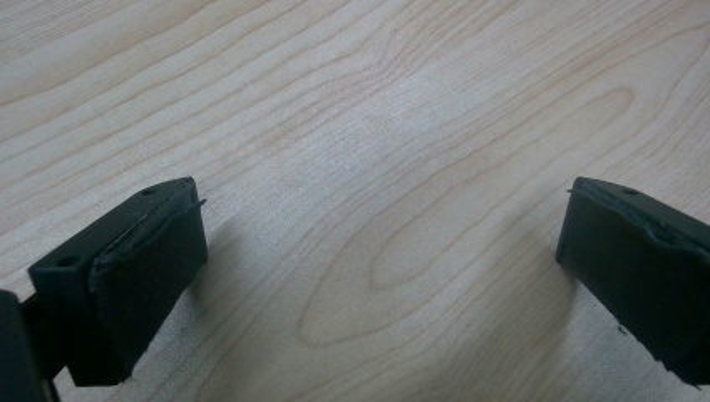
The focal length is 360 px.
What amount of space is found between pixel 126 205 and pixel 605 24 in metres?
0.158

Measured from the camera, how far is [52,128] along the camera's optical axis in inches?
4.37

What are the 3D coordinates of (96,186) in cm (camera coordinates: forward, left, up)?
(10.4, 7.5, 0.4)

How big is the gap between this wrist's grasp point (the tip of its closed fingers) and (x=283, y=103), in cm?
4.6

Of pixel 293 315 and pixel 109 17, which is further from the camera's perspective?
pixel 109 17

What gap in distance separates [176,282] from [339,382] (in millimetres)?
45

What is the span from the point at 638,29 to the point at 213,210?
0.156m

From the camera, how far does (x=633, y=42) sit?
0.410 ft

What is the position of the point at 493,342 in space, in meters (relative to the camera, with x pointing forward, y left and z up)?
(0.091, -0.034, -0.035)

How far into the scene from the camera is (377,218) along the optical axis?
0.335 feet

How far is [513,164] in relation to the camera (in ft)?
0.354

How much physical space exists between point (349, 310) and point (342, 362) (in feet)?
0.041

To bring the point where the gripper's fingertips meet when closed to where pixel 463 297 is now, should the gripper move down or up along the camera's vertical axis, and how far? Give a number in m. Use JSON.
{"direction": "down", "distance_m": 0.023}

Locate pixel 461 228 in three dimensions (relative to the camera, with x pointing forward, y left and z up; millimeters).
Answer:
(101, -29, -8)

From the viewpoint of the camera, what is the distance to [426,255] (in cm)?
9.8

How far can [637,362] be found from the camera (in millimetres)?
89

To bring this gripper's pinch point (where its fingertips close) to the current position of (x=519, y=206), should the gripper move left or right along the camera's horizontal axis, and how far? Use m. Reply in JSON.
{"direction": "right", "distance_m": 0.037}

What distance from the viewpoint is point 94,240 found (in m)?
0.056

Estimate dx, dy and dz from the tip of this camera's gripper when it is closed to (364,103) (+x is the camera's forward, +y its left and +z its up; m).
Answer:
(0.004, 0.007, 0.033)

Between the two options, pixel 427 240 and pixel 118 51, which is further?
pixel 118 51

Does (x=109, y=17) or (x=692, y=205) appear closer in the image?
(x=692, y=205)

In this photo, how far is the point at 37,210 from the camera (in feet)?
0.333

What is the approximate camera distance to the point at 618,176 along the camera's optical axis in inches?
4.20

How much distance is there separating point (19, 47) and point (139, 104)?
0.051 m
